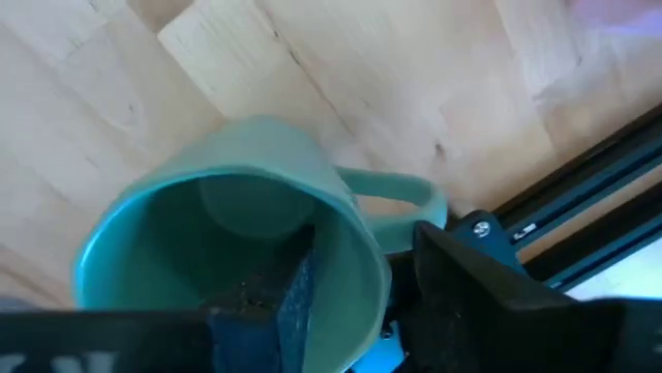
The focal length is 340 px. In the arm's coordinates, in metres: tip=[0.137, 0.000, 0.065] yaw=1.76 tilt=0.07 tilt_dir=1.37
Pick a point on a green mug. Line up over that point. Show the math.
Green mug: at (189, 228)
Where the gripper would land: (346, 179)
Gap right in the image ≈ -0.075 m
Gap up in the image ≈ -0.019 m
Image right, in the arm's axes = (cos(yaw), sin(yaw)) = (cos(1.76), sin(1.76)) = (-0.188, 0.982)
Image up, in the arm's axes = (-sin(yaw), cos(yaw)) = (-0.982, -0.188)
Move = gap right × image right + gap up × image up = -0.075 × (-0.188, 0.982) + (-0.019) × (-0.982, -0.188) = (0.033, -0.070) m
New position = tip + move = (0.137, 0.000) + (0.033, -0.070) = (0.170, -0.070) m
Distance to move = √(0.033² + (-0.070)²) = 0.077 m
Already lined up (within 0.02 m)? 0.077 ≥ 0.02, so no
